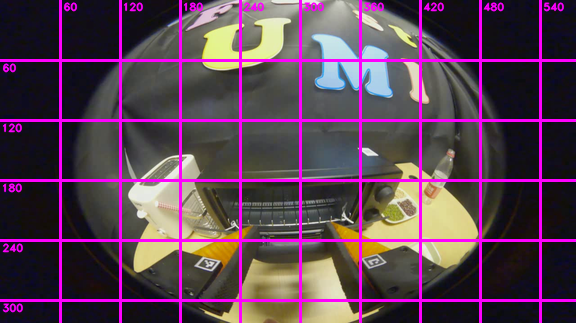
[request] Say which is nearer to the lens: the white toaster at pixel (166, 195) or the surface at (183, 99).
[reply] white toaster at pixel (166, 195)
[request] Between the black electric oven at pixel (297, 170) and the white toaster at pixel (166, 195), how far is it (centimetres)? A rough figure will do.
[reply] 27
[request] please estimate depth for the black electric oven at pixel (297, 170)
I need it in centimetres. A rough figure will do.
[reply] 20
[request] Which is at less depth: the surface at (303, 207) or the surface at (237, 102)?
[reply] surface at (303, 207)
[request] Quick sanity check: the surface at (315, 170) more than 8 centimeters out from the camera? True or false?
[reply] True
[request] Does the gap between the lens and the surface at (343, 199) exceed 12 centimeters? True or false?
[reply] True
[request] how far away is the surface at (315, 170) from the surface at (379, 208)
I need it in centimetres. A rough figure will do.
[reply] 18
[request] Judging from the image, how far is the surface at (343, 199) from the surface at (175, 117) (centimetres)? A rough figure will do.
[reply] 63
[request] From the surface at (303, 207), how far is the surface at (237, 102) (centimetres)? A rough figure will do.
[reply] 41
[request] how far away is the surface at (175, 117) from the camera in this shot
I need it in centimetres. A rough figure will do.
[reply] 39
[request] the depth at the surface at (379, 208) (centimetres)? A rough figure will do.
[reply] 24
